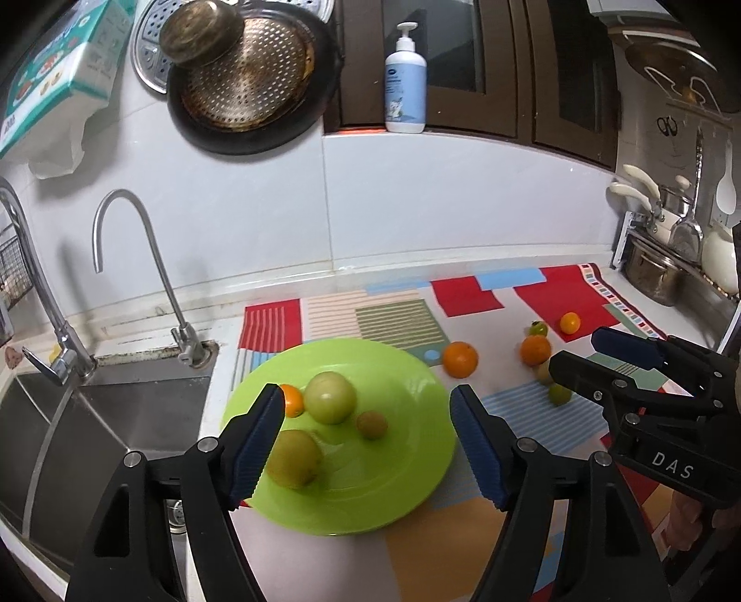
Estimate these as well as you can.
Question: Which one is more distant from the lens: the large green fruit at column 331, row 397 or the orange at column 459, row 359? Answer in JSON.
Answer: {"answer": "orange"}

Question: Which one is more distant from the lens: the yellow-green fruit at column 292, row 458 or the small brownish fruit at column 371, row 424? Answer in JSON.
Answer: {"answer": "small brownish fruit"}

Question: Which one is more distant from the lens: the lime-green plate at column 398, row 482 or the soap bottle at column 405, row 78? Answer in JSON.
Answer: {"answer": "soap bottle"}

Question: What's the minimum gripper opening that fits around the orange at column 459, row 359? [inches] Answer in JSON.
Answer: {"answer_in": 1.6}

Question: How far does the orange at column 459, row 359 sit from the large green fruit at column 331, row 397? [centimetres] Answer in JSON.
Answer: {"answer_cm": 13.9}

